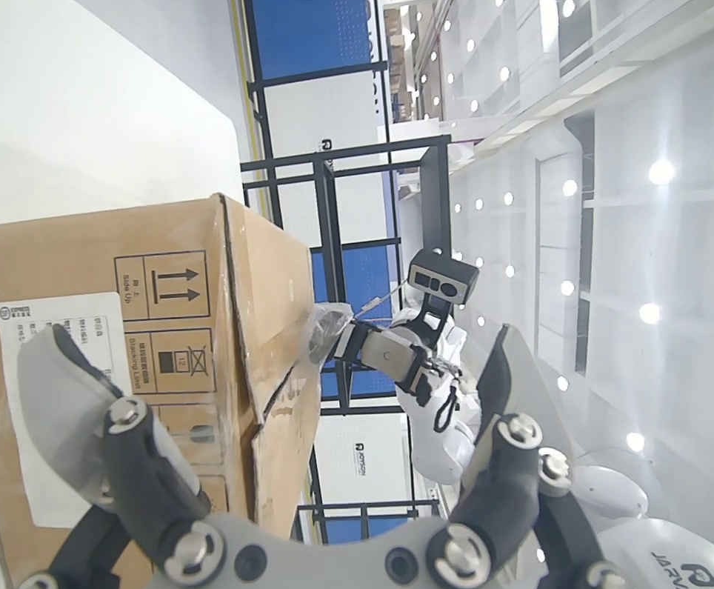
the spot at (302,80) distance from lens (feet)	9
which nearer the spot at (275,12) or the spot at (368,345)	spot at (368,345)
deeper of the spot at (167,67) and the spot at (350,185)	spot at (350,185)
